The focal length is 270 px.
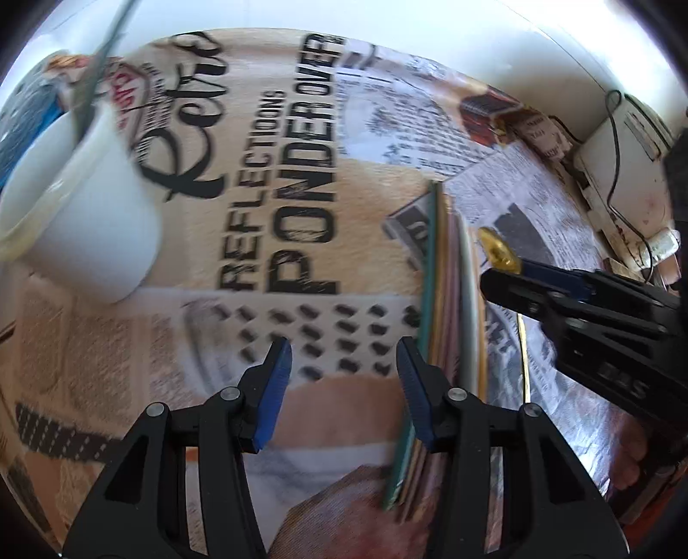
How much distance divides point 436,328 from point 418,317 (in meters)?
0.013

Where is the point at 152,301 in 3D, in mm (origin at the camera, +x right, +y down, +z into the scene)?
(-115, 14, 127)

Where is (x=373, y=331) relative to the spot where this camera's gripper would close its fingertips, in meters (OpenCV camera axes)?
(0.016, -0.004, 0.017)

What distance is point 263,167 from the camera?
0.176 m

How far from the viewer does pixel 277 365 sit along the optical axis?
9.4 cm

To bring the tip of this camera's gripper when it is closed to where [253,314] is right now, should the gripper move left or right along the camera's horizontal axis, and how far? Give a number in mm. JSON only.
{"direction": "left", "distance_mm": 50}

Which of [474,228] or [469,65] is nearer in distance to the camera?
[474,228]

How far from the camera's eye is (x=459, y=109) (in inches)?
10.74

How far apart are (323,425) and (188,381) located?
77 mm

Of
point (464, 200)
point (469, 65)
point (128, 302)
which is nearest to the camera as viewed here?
point (128, 302)

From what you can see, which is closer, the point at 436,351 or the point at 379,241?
the point at 436,351

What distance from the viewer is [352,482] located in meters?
0.113

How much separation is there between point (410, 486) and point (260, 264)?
0.524 feet

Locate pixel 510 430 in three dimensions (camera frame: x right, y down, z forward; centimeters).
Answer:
(5.2, 4.8, 6.0)

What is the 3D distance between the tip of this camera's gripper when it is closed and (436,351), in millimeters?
57

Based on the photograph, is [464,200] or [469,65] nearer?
[464,200]

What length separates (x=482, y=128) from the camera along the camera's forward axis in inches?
10.58

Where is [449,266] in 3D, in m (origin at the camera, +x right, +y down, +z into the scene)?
(0.072, -0.007, 0.171)

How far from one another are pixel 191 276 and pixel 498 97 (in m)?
0.382

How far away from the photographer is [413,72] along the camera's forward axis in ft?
0.742

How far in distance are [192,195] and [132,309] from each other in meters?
0.087

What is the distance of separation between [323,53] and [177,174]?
193mm

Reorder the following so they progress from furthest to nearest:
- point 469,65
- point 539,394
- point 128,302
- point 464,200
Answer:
point 469,65
point 464,200
point 539,394
point 128,302

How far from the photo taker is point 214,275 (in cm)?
14.1

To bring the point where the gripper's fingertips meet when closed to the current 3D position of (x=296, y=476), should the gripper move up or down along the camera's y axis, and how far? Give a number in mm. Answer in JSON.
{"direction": "down", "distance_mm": 71}

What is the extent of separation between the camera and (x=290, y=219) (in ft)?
0.537

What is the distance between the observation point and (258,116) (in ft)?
0.644
